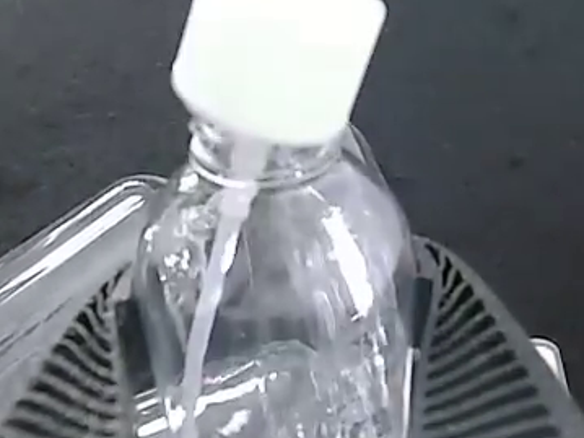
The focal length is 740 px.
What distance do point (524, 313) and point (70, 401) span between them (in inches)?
8.24

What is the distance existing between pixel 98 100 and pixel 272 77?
286mm

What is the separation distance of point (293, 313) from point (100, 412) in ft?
0.104

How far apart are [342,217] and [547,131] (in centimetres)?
24.8

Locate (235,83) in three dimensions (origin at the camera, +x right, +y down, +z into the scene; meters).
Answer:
(-0.007, -0.018, 0.096)

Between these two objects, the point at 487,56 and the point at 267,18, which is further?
the point at 487,56

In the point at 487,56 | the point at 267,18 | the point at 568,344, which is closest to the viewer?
the point at 267,18

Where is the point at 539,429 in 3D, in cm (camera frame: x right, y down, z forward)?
(3.0, 2.6, 9.2)

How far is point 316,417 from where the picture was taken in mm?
124

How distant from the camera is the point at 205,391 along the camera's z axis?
121 mm

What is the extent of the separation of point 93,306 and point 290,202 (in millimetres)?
36

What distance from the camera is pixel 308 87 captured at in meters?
0.097

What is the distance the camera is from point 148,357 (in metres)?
0.121

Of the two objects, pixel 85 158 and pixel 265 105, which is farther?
pixel 85 158

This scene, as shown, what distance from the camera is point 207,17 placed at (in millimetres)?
94

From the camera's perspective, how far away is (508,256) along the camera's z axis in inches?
11.50

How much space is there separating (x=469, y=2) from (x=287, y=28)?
333 mm

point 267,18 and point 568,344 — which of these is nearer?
point 267,18

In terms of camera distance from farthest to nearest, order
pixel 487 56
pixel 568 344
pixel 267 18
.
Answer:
pixel 487 56, pixel 568 344, pixel 267 18

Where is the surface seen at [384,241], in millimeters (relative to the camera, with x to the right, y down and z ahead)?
(15, 4, 118)

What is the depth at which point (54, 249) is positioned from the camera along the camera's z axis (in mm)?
266

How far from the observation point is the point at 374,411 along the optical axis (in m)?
0.125

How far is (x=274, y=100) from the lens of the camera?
97mm
